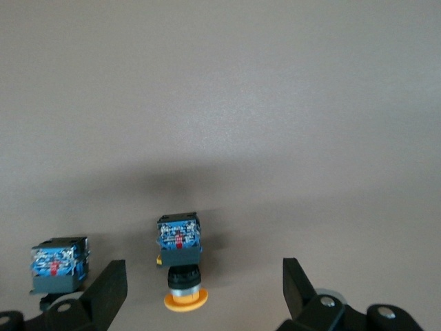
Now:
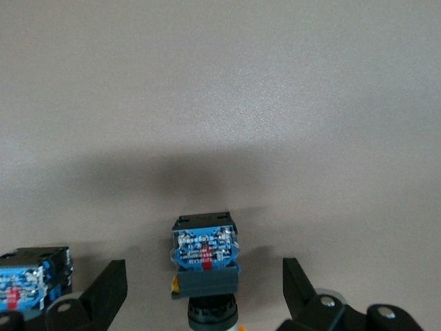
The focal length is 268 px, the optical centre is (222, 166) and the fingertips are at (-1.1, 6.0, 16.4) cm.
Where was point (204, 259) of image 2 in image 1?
[177, 242]
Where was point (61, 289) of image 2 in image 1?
[82, 265]
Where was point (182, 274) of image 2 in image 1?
[164, 252]
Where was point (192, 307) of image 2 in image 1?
[170, 273]
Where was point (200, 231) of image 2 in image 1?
[175, 223]
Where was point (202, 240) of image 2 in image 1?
[176, 229]
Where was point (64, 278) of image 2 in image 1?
[84, 258]
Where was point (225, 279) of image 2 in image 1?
[191, 255]
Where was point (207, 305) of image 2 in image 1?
[180, 271]
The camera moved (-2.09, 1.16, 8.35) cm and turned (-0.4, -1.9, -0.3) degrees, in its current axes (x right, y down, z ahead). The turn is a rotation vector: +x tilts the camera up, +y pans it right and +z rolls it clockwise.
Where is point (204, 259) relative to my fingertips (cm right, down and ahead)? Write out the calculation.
Match in image 1: (177, 242)
Lens distortion: small
Without the rotation = (177, 242) rotated by (0.4, 1.9, 0.3) degrees = (186, 239)
Parallax in y = 239 - 259 = -20 px
Pixels from centre = 239 - 166 = 73 px
Depth = (focal length * move down - pixels from centre * move ahead) / parallax = (268 * 1.16 - 73 * 8.35) / (-20) = (310.88 - 609.55) / (-20) = -298.67 / (-20) = 14.9 cm
Right of the camera = (x - centre x) * depth / focal length = (204 - 222) * 14.9 / 268 = -1.0 cm
Down from the camera = (y - centre y) * depth / focal length = (259 - 166) * 14.9 / 268 = 5.2 cm
Offset = (right, down, depth) - fingertips = (-1.0, 5.2, 14.9) - (-1.1, 6.0, 16.4) = (0.1, -0.8, -1.5) cm
Between the fingers? yes
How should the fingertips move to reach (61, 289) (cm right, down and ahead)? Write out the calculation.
Match in image 1: (82, 265)
Lens distortion: small
Without the rotation = (82, 265) rotated by (0.4, 1.9, 0.3) degrees = (93, 261)
Parallax in x = 93 - 61 = 32 px
Pixels from centre = 93 - 222 = -129 px
Depth = (focal length * move right - pixels from centre * move ahead) / parallax = (268 * (-2.09) - (-129) * 8.35) / 32 = (-560.12 - (-1077.15)) / 32 = 517.03 / 32 = 16.2 cm
Right of the camera ≈ -9.8 cm
Down from the camera ≈ 7.6 cm
Offset = (right, down, depth) - fingertips = (-9.8, 7.6, 16.2) - (-1.1, 6.0, 16.4) = (-8.7, 1.6, -0.2) cm
Between the fingers? no
